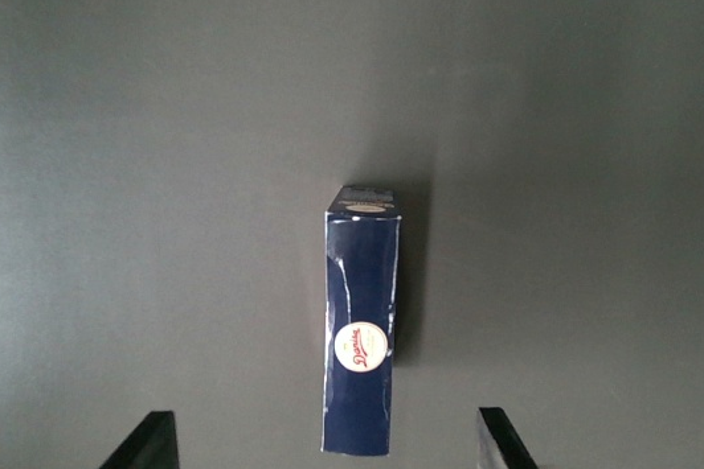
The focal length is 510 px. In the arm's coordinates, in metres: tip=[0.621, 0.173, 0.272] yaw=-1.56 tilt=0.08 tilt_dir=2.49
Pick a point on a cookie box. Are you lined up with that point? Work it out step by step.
Cookie box: pixel (359, 332)
Going straight down, the gripper lands at: (346, 291)
Offset right in the picture ≈ 0.007 m
Offset up in the picture ≈ -0.023 m
Picture right, in the arm's axes = (cos(yaw), sin(yaw)) = (cos(-1.56), sin(-1.56)) = (0.011, -1.000)
Picture up, in the arm's axes = (-sin(yaw), cos(yaw)) = (1.000, 0.011)
Move = offset right × picture right + offset up × picture up = 0.007 × (0.011, -1.000) + (-0.023) × (1.000, 0.011) = (-0.023, -0.007) m
Goal = tip + move = (0.621, 0.173) + (-0.023, -0.007) = (0.598, 0.166) m
Distance to move = √((-0.023)² + (-0.007)²) = 0.024 m
Lined up (within 0.02 m)? 0.024 ≥ 0.02, so no
